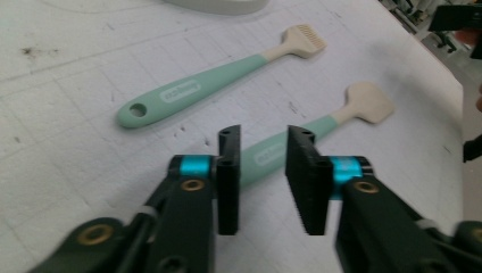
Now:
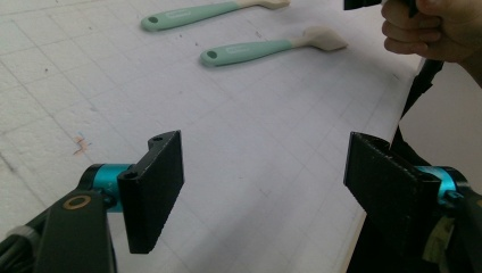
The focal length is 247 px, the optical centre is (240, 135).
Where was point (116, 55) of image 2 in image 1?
[63, 199]
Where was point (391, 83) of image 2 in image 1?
[445, 163]
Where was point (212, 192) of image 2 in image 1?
out of view
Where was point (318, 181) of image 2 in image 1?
out of view
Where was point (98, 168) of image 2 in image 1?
on the gripper
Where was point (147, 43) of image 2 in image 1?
[125, 157]
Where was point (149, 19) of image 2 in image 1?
[132, 109]
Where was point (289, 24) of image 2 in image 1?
[327, 82]
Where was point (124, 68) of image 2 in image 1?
hidden
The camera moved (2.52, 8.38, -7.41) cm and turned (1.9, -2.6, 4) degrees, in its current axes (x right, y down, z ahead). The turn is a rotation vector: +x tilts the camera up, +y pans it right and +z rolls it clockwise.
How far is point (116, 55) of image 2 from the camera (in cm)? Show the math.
Same point in image 1: (63, 199)
Lens distortion: small
Corrected for the turn = (63, 199) rotated by (-1.9, 2.6, -4) degrees = (83, 217)
Shift in y = 217 - 55 = 162 px
Pixels from centre = 217 - 135 = 82 px
Depth = (focal length * move down - pixels from centre * move ahead) / shift = (247 * 8.38 - 82 * (-7.41)) / 162 = (2069.86 - (-607.62)) / 162 = 2677.48 / 162 = 16.5 cm
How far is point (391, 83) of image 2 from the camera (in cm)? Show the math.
Same point in image 1: (445, 163)
Lens distortion: small
Corrected for the turn = (445, 163) rotated by (-1.9, 2.6, -4) degrees = (467, 157)
Shift in x = 467 - 391 = 76 px
Pixels from centre = 467 - 240 = 227 px
Depth = (focal length * move right - pixels from centre * move ahead) / shift = (247 * 2.52 - 227 * (-7.41)) / 76 = (622.44 - (-1682.07)) / 76 = 2304.51 / 76 = 30.3 cm
